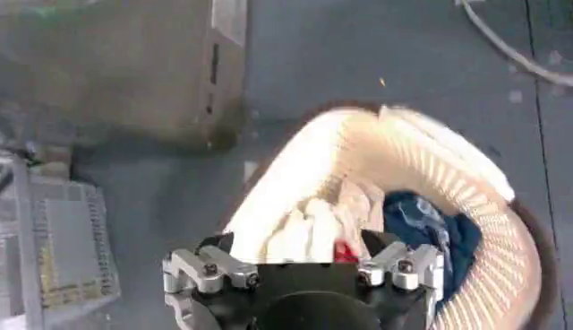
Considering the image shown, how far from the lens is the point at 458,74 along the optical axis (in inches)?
12.67

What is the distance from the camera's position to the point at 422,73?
339 millimetres

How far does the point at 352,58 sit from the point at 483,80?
0.488 feet

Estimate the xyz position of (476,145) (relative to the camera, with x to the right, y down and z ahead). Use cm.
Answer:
(20.4, -2.1, 31.2)

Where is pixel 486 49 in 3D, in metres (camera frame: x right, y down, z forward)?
(0.214, -0.122, 0.311)

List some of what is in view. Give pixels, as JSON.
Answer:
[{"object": "basket", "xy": [465, 189]}]

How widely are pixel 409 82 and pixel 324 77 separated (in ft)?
0.355

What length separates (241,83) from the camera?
0.456 metres

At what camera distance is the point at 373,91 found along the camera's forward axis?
365 millimetres

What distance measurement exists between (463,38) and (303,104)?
20.0 cm

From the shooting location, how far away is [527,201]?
0.949 ft

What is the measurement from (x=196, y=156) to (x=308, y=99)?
0.701 ft

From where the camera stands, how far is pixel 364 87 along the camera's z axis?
1.216 feet

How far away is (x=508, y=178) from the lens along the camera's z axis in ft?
0.977

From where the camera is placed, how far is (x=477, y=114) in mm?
312
